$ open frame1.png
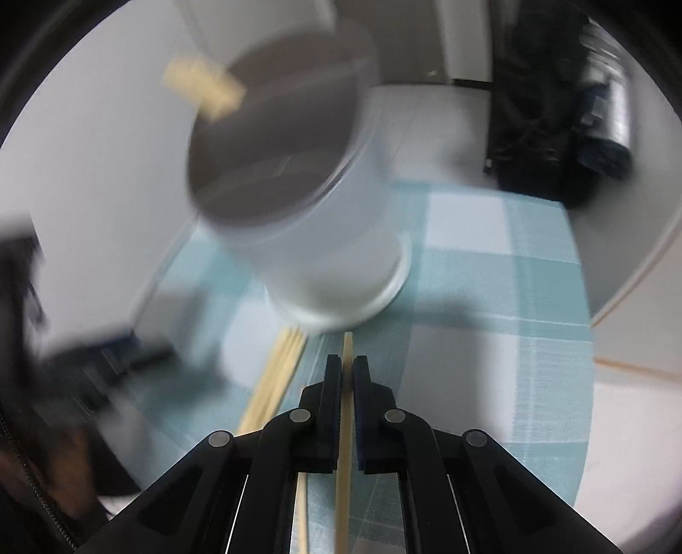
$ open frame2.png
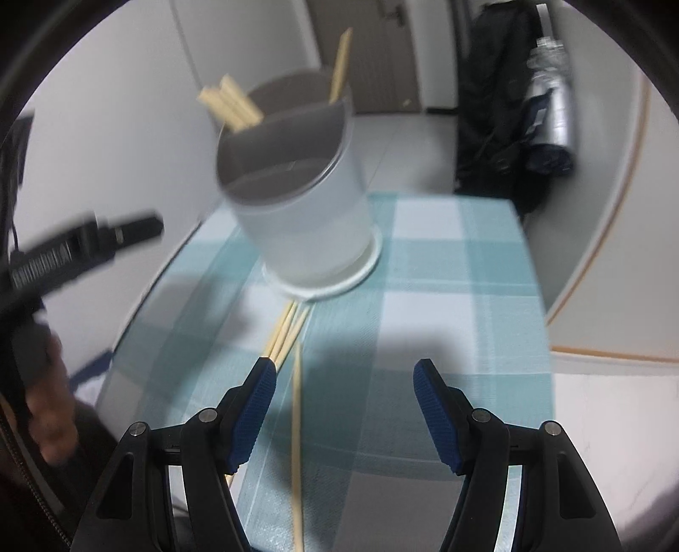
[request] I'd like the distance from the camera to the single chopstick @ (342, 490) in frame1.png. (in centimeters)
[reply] 10.4cm
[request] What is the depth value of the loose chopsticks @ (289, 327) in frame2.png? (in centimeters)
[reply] 21.5cm
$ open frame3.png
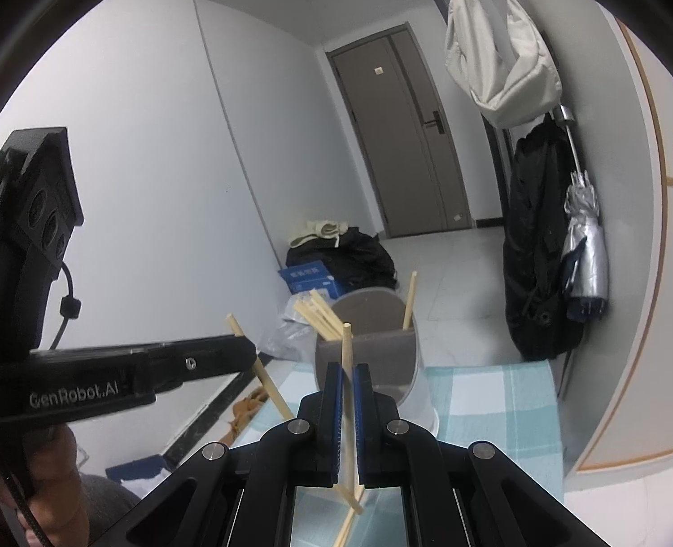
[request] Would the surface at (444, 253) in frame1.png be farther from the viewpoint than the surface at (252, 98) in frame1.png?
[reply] Yes
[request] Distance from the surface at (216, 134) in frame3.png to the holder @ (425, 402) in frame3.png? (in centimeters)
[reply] 144.6cm
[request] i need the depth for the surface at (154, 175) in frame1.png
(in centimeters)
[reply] 74.0cm
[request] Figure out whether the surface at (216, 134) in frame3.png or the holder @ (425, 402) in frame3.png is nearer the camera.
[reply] The holder @ (425, 402) in frame3.png
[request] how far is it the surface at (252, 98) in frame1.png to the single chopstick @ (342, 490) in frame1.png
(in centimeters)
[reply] 22.4cm
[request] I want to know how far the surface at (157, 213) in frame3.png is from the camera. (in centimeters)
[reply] 93.4cm
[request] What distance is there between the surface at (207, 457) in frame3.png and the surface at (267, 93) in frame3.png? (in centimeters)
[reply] 197.3cm
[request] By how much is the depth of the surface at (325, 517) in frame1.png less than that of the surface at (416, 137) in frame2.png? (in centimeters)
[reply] 135.8cm
